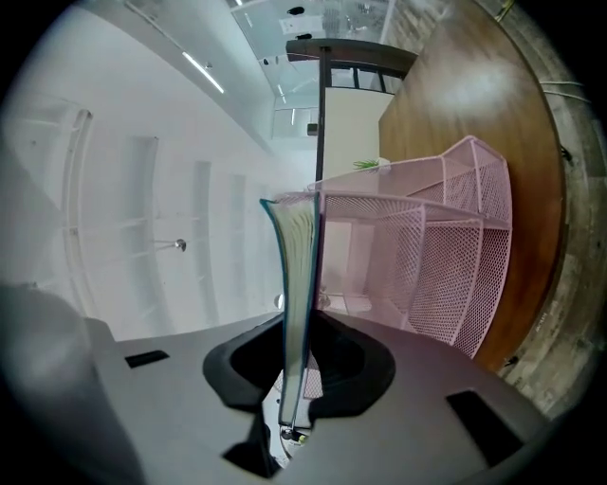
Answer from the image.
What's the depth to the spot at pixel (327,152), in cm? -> 62.1 cm or so.
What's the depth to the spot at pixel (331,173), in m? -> Depth: 0.635 m.
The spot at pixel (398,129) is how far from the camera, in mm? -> The camera is 346 mm from the spot at pixel (398,129).
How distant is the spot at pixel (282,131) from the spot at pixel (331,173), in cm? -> Somewhere around 363.5 cm.
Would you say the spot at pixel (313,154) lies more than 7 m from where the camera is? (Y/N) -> N.
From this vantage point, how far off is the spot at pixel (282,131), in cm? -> Maybe 317.5 cm.
